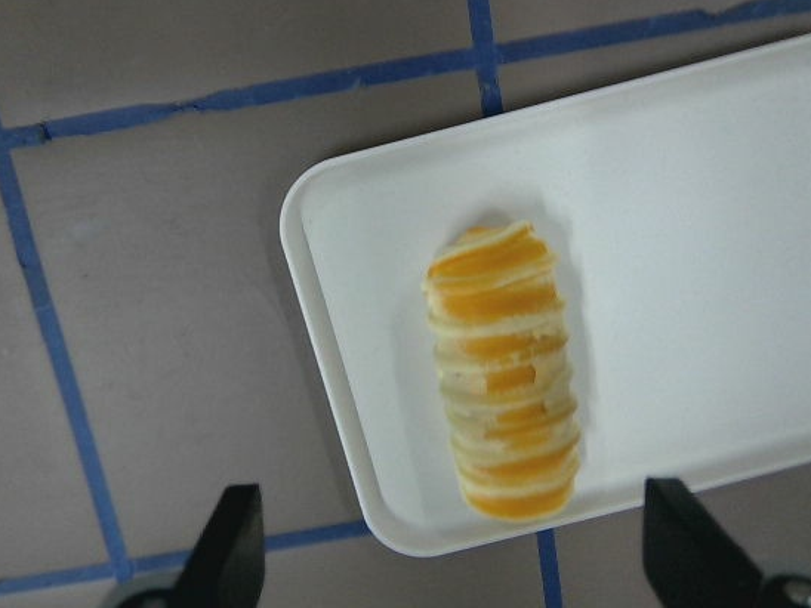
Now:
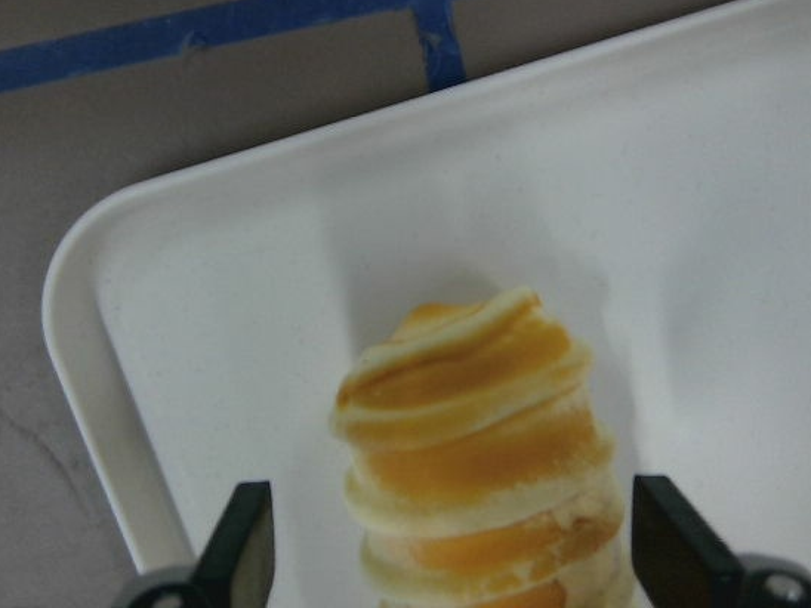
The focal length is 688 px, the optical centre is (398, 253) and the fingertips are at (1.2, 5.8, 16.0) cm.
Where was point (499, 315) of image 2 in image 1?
[511, 234]
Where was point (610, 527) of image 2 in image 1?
[560, 342]
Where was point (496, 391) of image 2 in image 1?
[507, 270]
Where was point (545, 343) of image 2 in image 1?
[534, 249]
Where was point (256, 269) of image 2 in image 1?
[385, 204]
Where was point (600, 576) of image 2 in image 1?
[553, 364]
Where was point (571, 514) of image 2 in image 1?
[540, 333]
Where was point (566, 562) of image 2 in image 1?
[536, 355]
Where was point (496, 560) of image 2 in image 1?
[502, 351]
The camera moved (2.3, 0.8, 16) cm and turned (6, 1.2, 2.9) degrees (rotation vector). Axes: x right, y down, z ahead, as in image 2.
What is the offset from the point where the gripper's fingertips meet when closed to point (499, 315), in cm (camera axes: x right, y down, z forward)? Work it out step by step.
Same point in image 1: (511, 234)
Lens distortion: small, but the shift is too small to rely on once the turn is undone
Depth ~ 16.1 cm
Right of the camera = (x - centre x) * depth / focal length = (499 - 398) * 16.1 / 688 = 2.4 cm
Down from the camera = (y - centre y) * depth / focal length = (315 - 253) * 16.1 / 688 = 1.5 cm
From the fingertips = (right, down, depth) - fingertips = (2.4, 1.5, 16.1) - (1.2, 5.8, 16.0) = (1.2, -4.3, 0.1) cm
Between the fingers? no
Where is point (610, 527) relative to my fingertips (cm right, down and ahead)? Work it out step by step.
Same point in image 1: (560, 342)
Lens distortion: small
Without the rotation = (560, 342) rotated by (-6, -1.2, -2.9) degrees = (554, 408)
Parallax in y = 408 - 527 = -119 px
Pixels from centre = 408 - 253 = 155 px
Depth = (focal length * move down - pixels from centre * move ahead) / parallax = (688 * 0.8 - 155 * 16) / (-119) = (550.4 - 2480) / (-119) = -1929.6 / (-119) = 16.2 cm
Right of the camera = (x - centre x) * depth / focal length = (610 - 398) * 16.2 / 688 = 5.0 cm
Down from the camera = (y - centre y) * depth / focal length = (527 - 253) * 16.2 / 688 = 6.5 cm
From the fingertips = (right, down, depth) - fingertips = (5.0, 6.5, 16.2) - (1.2, 5.8, 16.0) = (3.8, 0.7, 0.2) cm
Between the fingers? maybe
